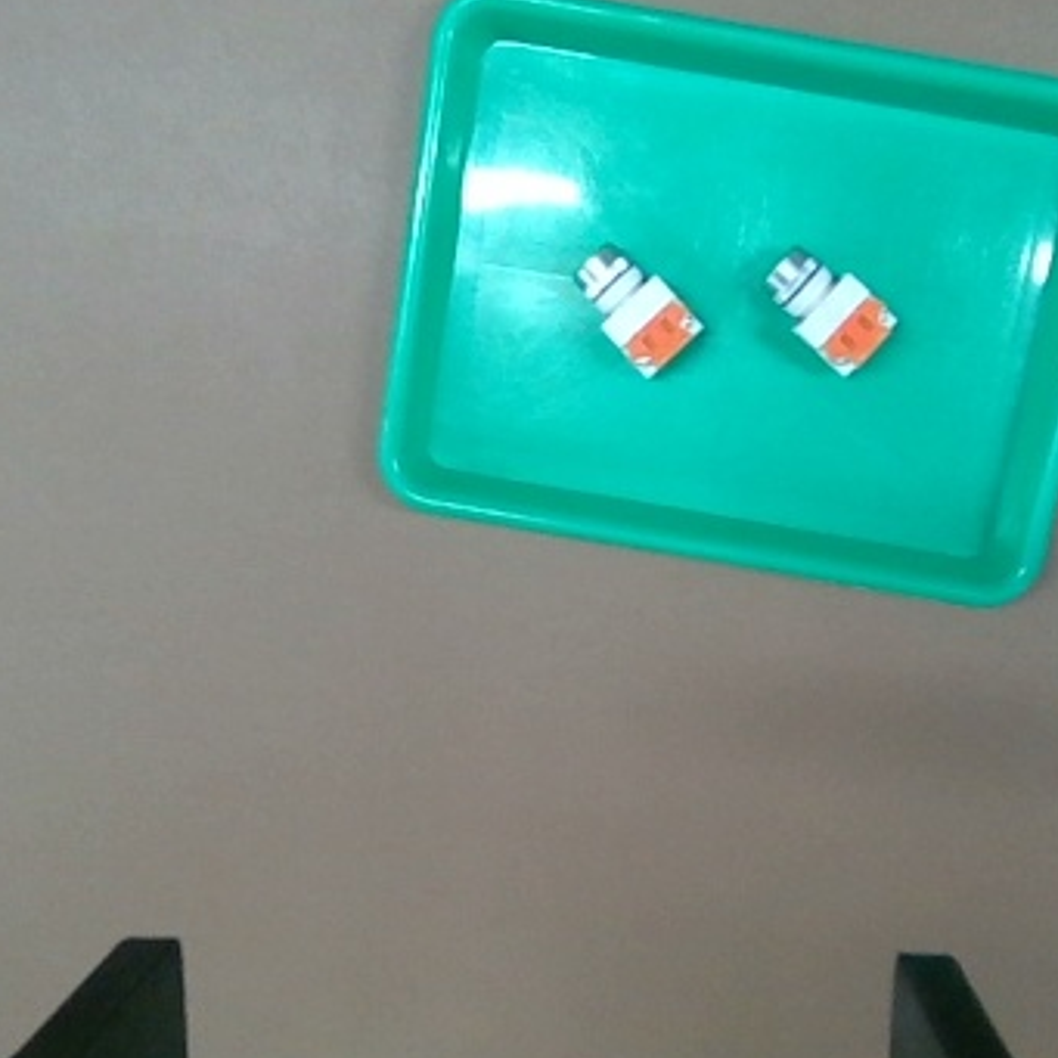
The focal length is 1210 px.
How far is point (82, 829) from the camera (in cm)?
67.0
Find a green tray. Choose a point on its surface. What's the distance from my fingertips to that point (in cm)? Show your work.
Where the fingertips would meet: pixel (539, 1023), depth: about 16.4 cm
Green tray: pixel (699, 144), depth: about 58.9 cm
Ahead = object depth - fingertip depth = 58.9 - 16.4 = 42.5 cm
Right of the fingertips: about 5.2 cm
Down from the fingertips: about -27.0 cm
Total distance = sqrt(ahead^2 + right^2 + down^2) = sqrt(42.5^2 + 5.2^2 + (-27.0)^2) = 50.6 cm
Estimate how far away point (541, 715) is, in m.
0.649
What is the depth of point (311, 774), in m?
0.659
